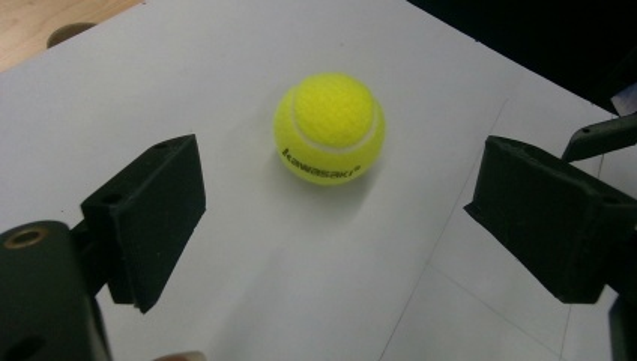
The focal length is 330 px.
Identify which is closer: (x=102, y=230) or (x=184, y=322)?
(x=102, y=230)

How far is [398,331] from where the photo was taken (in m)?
0.183

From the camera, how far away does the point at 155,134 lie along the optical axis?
214mm

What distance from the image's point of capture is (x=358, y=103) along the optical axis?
17.5 cm

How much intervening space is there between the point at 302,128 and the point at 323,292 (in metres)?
0.093

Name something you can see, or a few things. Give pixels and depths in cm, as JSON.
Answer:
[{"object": "tennis ball", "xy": [331, 130], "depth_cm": 17.0}]

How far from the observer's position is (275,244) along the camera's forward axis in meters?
0.194

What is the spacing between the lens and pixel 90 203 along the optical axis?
0.064 m

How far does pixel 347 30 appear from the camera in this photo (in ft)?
1.007

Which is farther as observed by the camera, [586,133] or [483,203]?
[586,133]

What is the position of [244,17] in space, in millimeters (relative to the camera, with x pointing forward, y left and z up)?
(289, 66, 145)

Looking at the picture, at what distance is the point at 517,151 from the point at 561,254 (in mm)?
27

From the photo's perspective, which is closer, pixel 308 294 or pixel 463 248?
pixel 308 294

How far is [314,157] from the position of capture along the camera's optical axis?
177 mm

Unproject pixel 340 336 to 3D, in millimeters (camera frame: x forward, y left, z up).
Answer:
(176, -12, -84)

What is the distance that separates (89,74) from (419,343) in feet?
0.913

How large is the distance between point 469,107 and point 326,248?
18.8 centimetres

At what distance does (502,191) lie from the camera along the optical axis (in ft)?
0.288
